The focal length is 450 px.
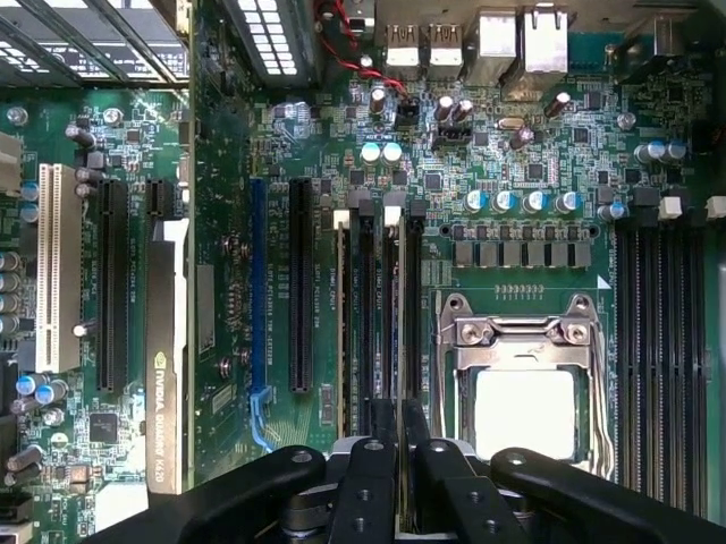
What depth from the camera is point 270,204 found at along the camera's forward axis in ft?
0.647

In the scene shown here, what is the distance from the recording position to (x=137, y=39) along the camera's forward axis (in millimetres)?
160

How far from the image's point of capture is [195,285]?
0.415 ft

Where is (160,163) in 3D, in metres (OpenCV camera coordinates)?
(-0.090, -0.050, 0.197)

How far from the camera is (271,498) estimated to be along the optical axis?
0.303 feet

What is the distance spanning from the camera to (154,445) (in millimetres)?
125

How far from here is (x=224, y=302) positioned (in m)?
0.149

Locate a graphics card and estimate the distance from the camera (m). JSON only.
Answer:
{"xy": [168, 353], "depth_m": 0.126}

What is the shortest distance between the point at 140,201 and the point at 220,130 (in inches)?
2.90

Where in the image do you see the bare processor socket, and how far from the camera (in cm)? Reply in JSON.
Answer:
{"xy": [525, 392], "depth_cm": 18.9}

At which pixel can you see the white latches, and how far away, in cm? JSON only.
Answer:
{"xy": [342, 219], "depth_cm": 17.7}

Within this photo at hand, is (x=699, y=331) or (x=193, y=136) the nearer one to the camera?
(x=193, y=136)

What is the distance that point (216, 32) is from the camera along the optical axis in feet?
0.464

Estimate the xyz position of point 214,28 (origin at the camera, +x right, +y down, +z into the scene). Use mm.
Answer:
(-47, -79, 140)

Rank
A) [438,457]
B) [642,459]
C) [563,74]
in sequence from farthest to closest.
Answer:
[642,459]
[563,74]
[438,457]

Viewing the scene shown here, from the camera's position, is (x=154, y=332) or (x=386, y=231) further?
(x=386, y=231)

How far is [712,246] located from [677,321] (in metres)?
0.038

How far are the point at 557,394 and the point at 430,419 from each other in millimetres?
55

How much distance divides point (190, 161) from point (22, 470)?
0.524ft

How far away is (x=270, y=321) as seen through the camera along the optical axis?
19.6 cm
